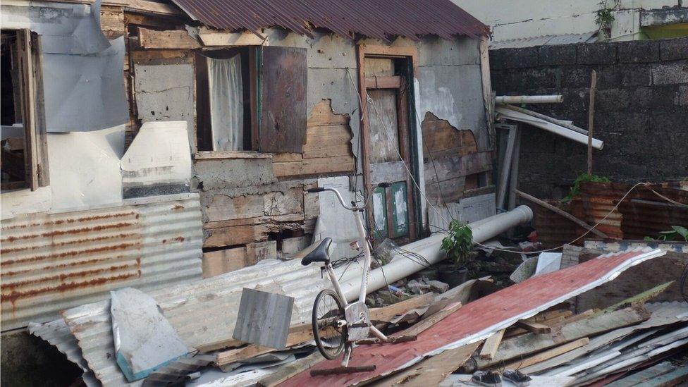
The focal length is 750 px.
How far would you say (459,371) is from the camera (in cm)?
594

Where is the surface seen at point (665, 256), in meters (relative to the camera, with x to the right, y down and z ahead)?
(3.22, 0.63, 7.54)

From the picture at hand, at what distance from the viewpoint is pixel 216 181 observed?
798 cm

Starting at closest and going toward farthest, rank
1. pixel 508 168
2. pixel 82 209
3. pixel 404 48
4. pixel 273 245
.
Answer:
1. pixel 82 209
2. pixel 273 245
3. pixel 404 48
4. pixel 508 168

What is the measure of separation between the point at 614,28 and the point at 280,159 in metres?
9.69

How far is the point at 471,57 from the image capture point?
12.0 meters

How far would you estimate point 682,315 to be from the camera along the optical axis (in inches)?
276

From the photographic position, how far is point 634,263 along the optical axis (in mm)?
7371

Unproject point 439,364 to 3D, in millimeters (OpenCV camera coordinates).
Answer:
(698, 1252, 5500)

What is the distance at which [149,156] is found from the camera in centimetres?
739

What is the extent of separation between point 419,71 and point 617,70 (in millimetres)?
2912

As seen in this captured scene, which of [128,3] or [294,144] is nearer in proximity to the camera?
[128,3]

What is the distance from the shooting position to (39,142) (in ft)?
21.6

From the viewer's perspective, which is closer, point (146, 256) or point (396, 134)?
point (146, 256)

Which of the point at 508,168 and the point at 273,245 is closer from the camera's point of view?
the point at 273,245

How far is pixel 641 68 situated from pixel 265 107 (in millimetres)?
5718

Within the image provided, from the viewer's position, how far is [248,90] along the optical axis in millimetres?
8547

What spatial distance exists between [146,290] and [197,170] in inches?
52.8

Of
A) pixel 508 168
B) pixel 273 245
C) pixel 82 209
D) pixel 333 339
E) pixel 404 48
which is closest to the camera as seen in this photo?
pixel 333 339

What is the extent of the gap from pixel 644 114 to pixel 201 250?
22.3 ft

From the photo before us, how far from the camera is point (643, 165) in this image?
10969 mm

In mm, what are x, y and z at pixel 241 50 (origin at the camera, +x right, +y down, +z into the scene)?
(-1147, -1600, 8414)

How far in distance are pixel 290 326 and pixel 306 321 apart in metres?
0.54
